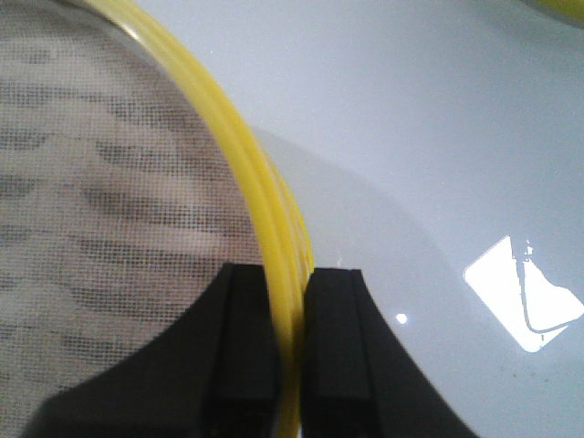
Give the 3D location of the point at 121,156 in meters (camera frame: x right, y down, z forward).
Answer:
(-0.059, -0.014, 0.154)

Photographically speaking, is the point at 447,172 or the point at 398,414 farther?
the point at 447,172

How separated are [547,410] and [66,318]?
0.220 metres

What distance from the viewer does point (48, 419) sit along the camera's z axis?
0.061m

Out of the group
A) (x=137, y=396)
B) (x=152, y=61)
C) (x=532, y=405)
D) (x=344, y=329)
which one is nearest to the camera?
(x=137, y=396)

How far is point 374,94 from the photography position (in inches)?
9.44

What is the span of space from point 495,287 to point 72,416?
211 millimetres

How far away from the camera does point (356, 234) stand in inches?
9.19

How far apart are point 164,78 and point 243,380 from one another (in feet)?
0.357

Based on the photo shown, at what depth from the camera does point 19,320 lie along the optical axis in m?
0.152

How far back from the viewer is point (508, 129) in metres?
0.233

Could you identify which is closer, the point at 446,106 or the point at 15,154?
the point at 15,154

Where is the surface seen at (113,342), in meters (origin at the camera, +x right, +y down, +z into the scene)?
(-0.059, 0.047, 0.148)

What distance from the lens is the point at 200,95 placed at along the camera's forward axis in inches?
4.07

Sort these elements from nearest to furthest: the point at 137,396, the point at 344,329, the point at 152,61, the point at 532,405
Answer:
the point at 137,396, the point at 344,329, the point at 152,61, the point at 532,405

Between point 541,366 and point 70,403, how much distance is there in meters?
0.226

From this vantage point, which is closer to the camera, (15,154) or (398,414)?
(398,414)

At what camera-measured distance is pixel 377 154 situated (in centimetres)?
23.7

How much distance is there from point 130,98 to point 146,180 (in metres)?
0.028

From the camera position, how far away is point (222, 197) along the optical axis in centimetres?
15.0

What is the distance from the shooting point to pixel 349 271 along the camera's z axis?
0.108 m

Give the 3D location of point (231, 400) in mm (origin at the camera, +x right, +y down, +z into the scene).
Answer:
(-10, 32, 71)

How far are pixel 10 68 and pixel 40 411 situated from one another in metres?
0.135
